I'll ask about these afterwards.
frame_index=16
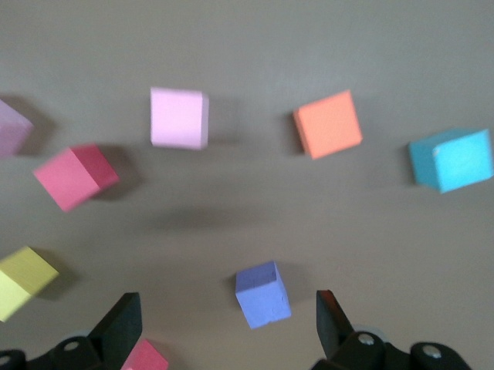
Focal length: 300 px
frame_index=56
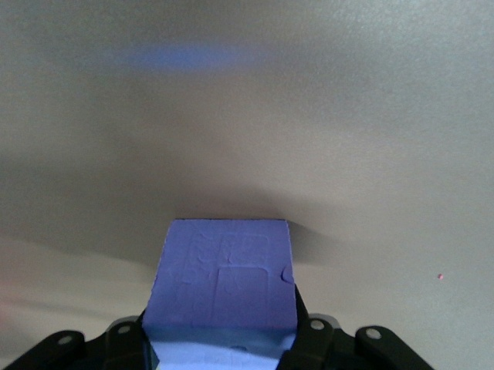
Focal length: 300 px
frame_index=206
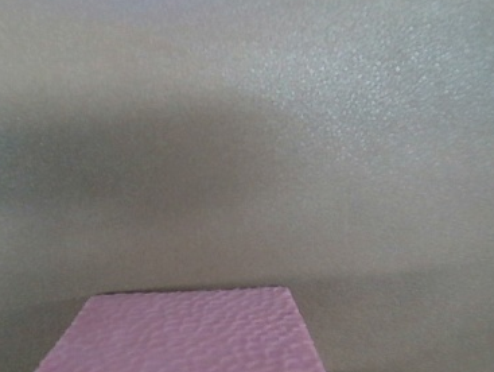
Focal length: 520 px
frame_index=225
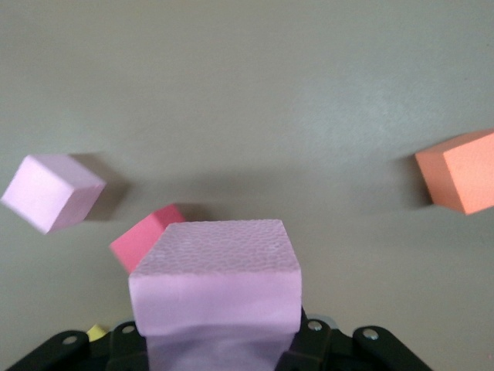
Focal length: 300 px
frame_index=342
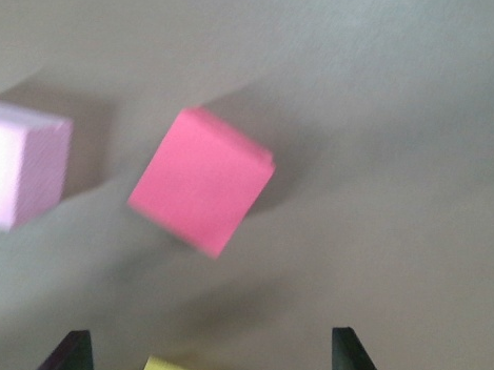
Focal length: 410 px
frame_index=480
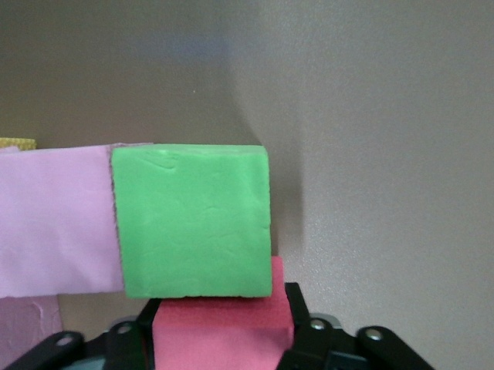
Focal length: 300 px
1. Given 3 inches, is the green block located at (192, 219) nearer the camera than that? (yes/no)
No
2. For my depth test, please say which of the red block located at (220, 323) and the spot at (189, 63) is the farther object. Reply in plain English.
the spot at (189, 63)
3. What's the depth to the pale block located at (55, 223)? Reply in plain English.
Around 4.5 inches.
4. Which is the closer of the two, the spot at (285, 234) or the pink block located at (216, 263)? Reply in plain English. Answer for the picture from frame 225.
The pink block located at (216, 263) is in front.
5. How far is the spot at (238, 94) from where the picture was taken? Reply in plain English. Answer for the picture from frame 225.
It's about 13.1 inches away.
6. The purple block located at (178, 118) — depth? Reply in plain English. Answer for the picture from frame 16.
The purple block located at (178, 118) sits about 13.5 inches away.
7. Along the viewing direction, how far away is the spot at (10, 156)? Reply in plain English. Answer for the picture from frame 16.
About 16.5 inches from the camera.
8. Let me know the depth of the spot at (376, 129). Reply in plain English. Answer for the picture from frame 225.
Estimated at 12.6 inches.
